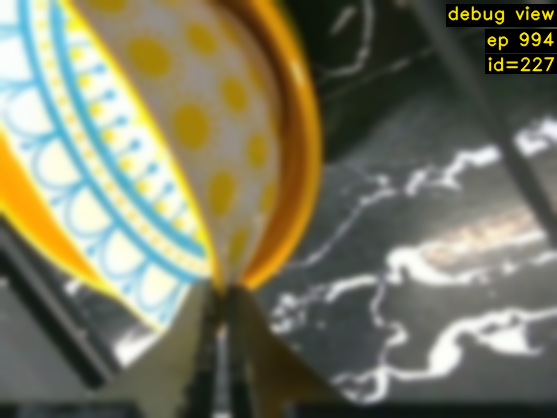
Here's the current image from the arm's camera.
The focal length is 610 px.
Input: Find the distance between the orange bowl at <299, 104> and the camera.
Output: Around 161 mm
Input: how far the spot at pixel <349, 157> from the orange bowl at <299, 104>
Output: Around 75 mm
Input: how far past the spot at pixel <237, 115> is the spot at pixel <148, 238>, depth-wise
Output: Around 54 mm
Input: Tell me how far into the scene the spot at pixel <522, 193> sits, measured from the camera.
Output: Around 219 mm
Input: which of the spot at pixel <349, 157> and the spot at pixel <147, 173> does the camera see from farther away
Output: The spot at pixel <349, 157>
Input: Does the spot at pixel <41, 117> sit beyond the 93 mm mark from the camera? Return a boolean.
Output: True
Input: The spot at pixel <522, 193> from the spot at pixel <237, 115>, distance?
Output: Around 125 mm
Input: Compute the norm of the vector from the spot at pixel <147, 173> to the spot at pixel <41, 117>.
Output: Around 38 mm
